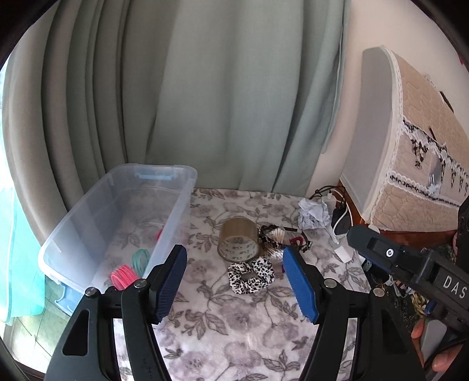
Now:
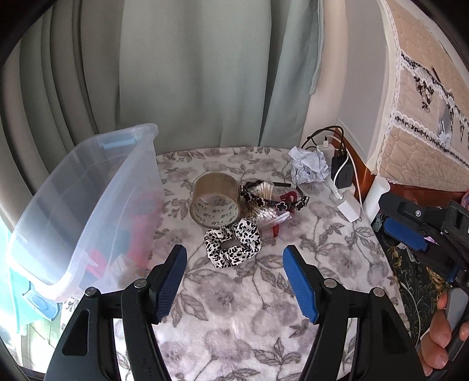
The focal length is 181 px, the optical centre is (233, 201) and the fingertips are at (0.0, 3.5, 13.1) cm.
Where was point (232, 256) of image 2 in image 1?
[251, 285]
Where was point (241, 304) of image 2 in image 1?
[255, 323]
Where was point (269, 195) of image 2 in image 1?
[281, 239]
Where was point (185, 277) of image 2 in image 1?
[209, 300]
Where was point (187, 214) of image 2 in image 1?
[211, 248]
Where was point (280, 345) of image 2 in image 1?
[284, 356]
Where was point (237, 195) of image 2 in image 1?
[257, 237]
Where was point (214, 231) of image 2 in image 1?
[237, 265]
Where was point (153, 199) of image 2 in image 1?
[179, 231]
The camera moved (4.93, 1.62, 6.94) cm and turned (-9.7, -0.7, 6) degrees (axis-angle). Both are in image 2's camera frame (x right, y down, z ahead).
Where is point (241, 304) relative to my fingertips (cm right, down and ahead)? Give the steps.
Match in image 1: (255, 323)
Lens distortion: too large to triangulate
Depth ≈ 22.3 cm
Right of the camera ≈ 1.0 cm
Down from the camera ≈ 14.2 cm
From the fingertips = (right, down, depth) - fingertips = (1.0, 14.2, 22.3) - (0.0, 3.5, 13.1) = (1.0, 10.7, 9.2) cm
Would closing now pinch that exact spot? no
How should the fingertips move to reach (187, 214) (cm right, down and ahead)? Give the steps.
Match in image 1: (211, 248)
Lens distortion: small
Corrected for the turn = (211, 248) rotated by (9.7, 0.7, -6) degrees = (217, 218)
Disparity in x = 217 - 187 = 30 px
Pixels from centre = 217 - 233 = -16 px
Depth = (focal length × move right - pixels from centre × move ahead) / disparity = (181 × 4.93 - (-16) × 6.94) / 30 = (892.33 - (-111.04)) / 30 = 1003.37 / 30 = 33.4 cm
Right of the camera ≈ -8.7 cm
Down from the camera ≈ 2.3 cm
From the fingertips = (right, down, depth) - fingertips = (-8.7, 2.3, 33.4) - (0.0, 3.5, 13.1) = (-8.7, -1.2, 20.3) cm
Would closing now pinch that exact spot? no
